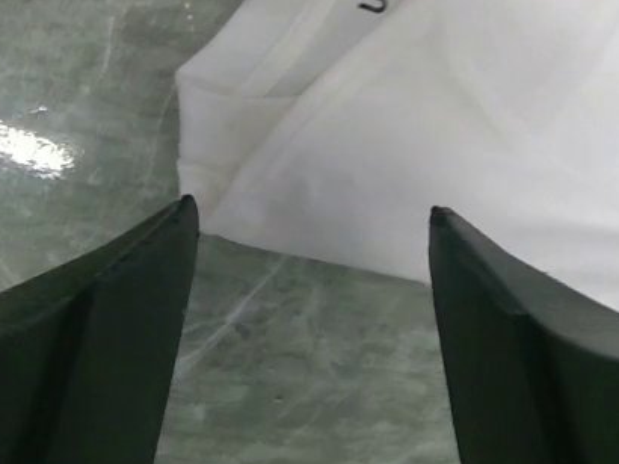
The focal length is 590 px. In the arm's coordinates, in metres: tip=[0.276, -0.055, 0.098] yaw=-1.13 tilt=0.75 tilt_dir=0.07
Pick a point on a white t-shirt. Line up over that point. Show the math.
White t-shirt: at (588, 79)
Going straight down, the gripper lands at: (249, 149)
Offset right in the picture ≈ 0.157 m
Offset up in the picture ≈ 0.026 m
Picture right, in the arm's axes = (cos(yaw), sin(yaw)) = (cos(-1.13), sin(-1.13)) = (0.427, -0.904)
Picture up, in the arm's axes = (-sin(yaw), cos(yaw)) = (0.904, 0.427)
Move = offset right · picture right + offset up · picture up = 0.157 · (0.427, -0.904) + 0.026 · (0.904, 0.427) = (0.091, -0.131) m
New position = tip + move = (0.276, -0.055) + (0.091, -0.131) = (0.367, -0.186) m
Distance to move = √(0.091² + (-0.131)²) = 0.160 m
Lined up before moving (within 0.02 m)? 0.160 ≥ 0.02, so no
